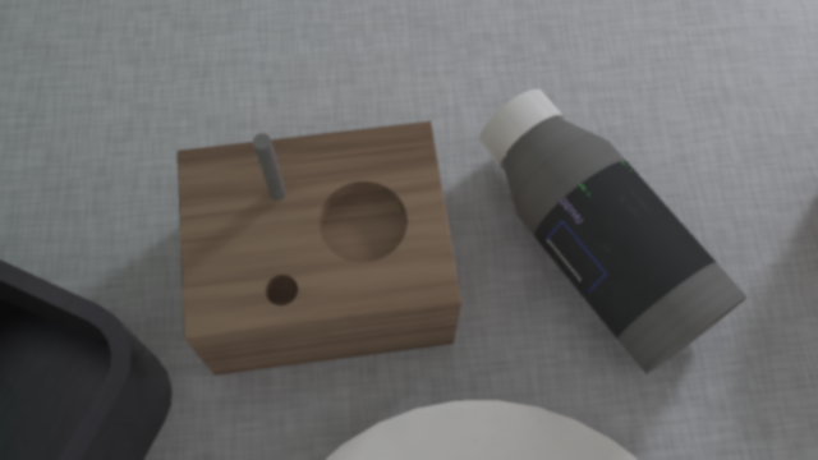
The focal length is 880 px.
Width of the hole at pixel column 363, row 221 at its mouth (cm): 2.9 centimetres
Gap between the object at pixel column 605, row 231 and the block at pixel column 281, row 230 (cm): 2.0 centimetres
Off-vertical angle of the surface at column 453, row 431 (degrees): 78°
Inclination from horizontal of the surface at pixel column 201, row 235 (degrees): 0°
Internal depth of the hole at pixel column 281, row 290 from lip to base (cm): 1.0 centimetres
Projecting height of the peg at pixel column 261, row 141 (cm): 3.6 centimetres
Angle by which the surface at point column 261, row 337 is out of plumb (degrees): 0°
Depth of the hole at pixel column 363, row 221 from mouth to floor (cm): 0.8 centimetres
